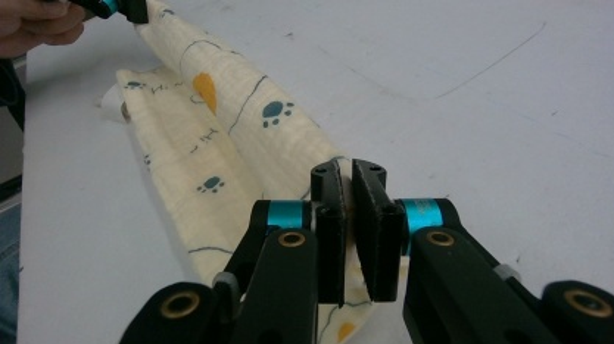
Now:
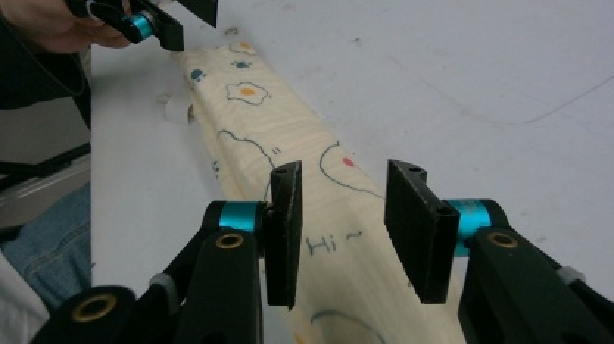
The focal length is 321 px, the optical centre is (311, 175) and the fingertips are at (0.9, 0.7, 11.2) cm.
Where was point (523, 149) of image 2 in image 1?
[434, 121]
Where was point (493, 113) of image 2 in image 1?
[409, 91]
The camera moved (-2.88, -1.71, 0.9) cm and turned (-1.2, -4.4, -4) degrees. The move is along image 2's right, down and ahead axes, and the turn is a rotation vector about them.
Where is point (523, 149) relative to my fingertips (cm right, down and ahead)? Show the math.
Match in image 1: (434, 121)
Lens distortion: small
With the camera's turn undone = (434, 121) rotated by (1.2, 4.4, 4) degrees = (468, 122)
Shift in x = 468 - 523 = -55 px
Pixels from centre = 468 - 311 = 157 px
Depth = (focal length × move right - pixels from centre × move ahead) / shift = (321 × (-2.88) - 157 × 0.9) / (-55) = (-924.48 - 141.3) / (-55) = -1065.78 / (-55) = 19.4 cm
Right of the camera ≈ 13.0 cm
Down from the camera ≈ -1.6 cm
From the fingertips = (right, down, depth) - fingertips = (13.0, -1.6, 19.4) - (0.9, 0.7, 11.2) = (12.1, -2.3, 8.2) cm
Is that point where the fingertips would close? no
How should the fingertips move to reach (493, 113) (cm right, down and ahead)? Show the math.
Match in image 1: (409, 91)
Lens distortion: small
With the camera's turn undone = (409, 91) rotated by (1.2, 4.4, 4) degrees = (443, 89)
Shift in x = 443 - 493 = -50 px
Pixels from centre = 443 - 311 = 132 px
Depth = (focal length × move right - pixels from centre × move ahead) / shift = (321 × (-2.88) - 132 × 0.9) / (-50) = (-924.48 - 118.8) / (-50) = -1043.28 / (-50) = 20.9 cm
Right of the camera = (x - centre x) × depth / focal length = (493 - 311) × 20.9 / 321 = 11.8 cm
Down from the camera = (y - centre y) × depth / focal length = (113 - 175) × 20.9 / 321 = -4.0 cm
From the fingertips = (right, down, depth) - fingertips = (11.8, -4.0, 20.9) - (0.9, 0.7, 11.2) = (10.9, -4.7, 9.7) cm
Is that point where the fingertips would close? no
